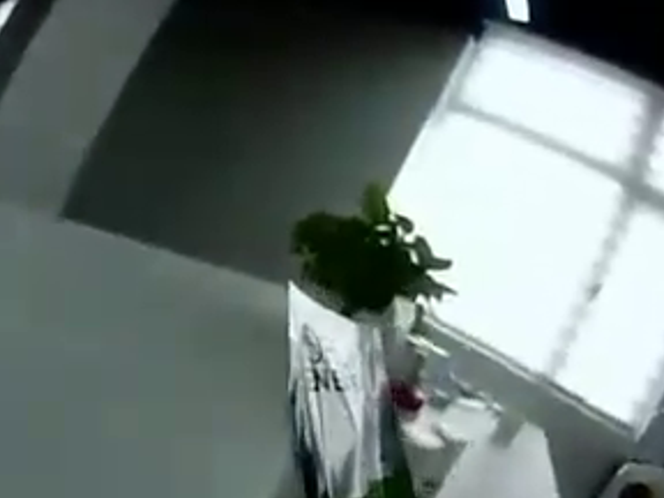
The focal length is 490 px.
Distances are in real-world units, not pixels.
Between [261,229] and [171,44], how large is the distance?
183.3cm

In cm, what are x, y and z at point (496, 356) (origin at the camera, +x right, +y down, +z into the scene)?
(80.4, 50.1, 224.2)

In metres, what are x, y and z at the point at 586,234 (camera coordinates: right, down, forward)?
(1.276, -0.110, 2.232)

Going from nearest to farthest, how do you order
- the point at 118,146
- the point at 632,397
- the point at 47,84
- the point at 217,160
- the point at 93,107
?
the point at 632,397 < the point at 47,84 < the point at 93,107 < the point at 217,160 < the point at 118,146

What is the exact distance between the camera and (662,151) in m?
2.156

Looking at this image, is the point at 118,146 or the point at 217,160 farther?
the point at 118,146

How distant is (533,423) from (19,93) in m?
3.154

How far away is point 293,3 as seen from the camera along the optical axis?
3160mm

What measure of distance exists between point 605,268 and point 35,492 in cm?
247.6

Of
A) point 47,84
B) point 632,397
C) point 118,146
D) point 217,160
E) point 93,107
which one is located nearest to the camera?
point 632,397

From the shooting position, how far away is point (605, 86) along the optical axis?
91.62 inches

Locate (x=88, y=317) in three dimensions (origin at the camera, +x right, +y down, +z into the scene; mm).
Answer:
(-285, 73, 521)

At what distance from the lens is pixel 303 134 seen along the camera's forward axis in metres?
2.873

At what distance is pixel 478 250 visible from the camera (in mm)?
2406

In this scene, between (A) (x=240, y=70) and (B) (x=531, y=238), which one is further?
(A) (x=240, y=70)

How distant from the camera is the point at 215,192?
298.9 centimetres

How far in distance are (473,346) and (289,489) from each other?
2.145m

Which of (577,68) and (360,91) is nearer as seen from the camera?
(577,68)

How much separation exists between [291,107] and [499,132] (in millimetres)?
1247

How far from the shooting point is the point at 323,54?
2.967 metres

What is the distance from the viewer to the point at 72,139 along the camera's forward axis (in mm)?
2609

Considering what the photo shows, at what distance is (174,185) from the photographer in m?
3.118

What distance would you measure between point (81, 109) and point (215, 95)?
3.056ft
